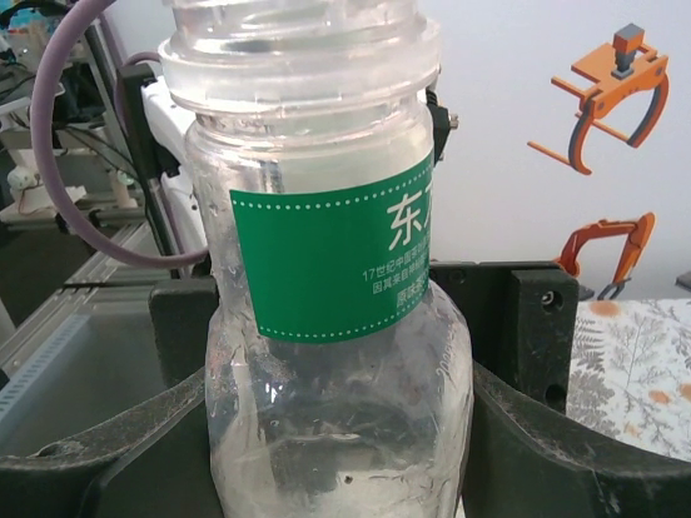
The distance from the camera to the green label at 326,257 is 0.083 meters.
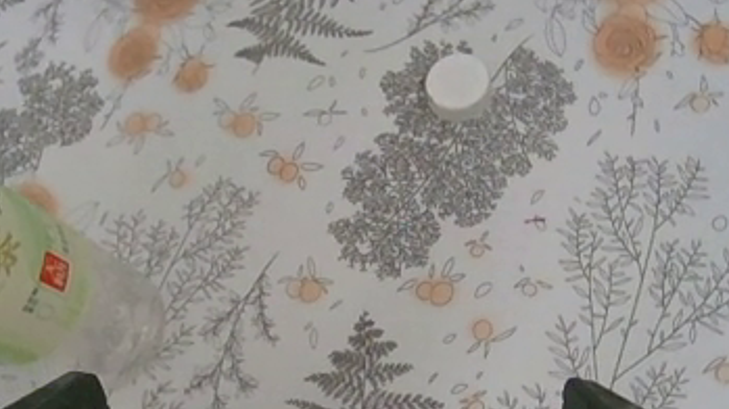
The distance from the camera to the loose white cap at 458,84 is 0.372 meters.
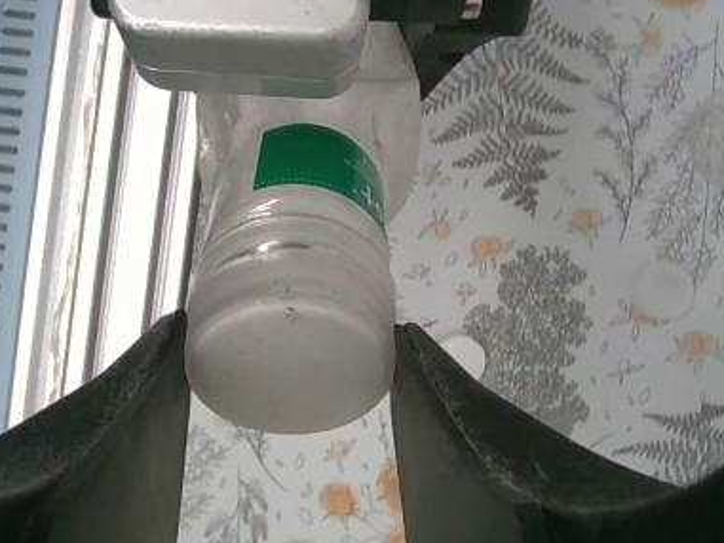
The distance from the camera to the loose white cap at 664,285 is 0.423 meters.
